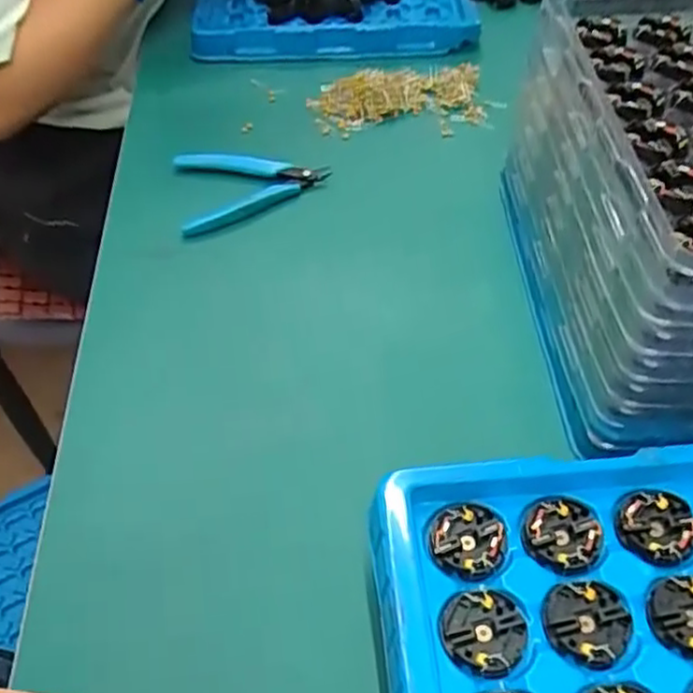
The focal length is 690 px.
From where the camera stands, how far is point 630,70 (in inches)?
15.87

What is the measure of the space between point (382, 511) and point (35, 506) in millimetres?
777

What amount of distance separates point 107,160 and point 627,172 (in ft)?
1.904

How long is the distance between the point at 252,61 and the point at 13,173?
0.287 m

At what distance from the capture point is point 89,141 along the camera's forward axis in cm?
73.2

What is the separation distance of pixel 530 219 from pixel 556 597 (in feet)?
0.872

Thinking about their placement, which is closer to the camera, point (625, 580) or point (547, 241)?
point (625, 580)

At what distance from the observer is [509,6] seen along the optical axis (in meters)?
0.728

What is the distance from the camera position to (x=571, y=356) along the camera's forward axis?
37.6 centimetres

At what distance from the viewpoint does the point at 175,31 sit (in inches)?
26.37

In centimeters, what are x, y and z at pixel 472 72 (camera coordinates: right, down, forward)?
(10.4, -22.5, 60.3)

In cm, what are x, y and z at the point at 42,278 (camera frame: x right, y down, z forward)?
(-35.9, -7.8, 81.1)

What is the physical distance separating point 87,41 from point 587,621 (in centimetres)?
70.6

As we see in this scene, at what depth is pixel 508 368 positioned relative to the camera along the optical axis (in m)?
0.682

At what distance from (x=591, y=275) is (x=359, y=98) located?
0.300m

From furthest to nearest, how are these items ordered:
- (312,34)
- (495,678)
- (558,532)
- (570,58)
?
(312,34)
(570,58)
(558,532)
(495,678)

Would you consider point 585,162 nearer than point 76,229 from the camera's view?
Yes

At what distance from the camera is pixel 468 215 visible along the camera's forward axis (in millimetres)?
591

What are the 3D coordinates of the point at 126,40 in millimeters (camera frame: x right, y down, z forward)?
(-219, -299, 707)

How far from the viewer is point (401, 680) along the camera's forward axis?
23.0cm

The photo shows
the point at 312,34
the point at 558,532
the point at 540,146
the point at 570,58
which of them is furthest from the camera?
the point at 312,34

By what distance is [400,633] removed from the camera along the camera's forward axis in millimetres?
240

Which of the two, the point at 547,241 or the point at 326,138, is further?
the point at 326,138
